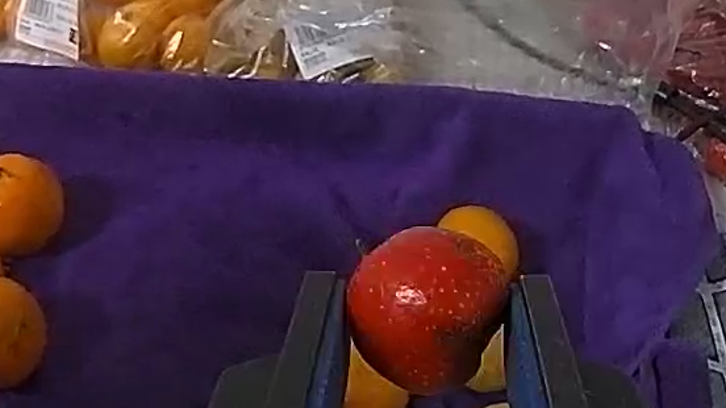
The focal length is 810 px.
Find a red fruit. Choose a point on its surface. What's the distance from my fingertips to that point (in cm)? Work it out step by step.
Where the fingertips would meet: at (434, 316), depth ≈ 12.9 cm
Red fruit: at (426, 307), depth ≈ 10.7 cm
Ahead = object depth − fingertip depth = 10.7 − 12.9 = -2.2 cm
Right of the fingertips ≈ -0.1 cm
Down from the fingertips ≈ -0.8 cm
Total distance = √(ahead² + right² + down²) = √((-2.2)² + (-0.1)² + (-0.8)²) = 2.3 cm
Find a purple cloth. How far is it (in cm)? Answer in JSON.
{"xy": [203, 173], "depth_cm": 35.4}
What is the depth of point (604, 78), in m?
0.369
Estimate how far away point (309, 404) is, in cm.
8.5
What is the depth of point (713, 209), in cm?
35.2
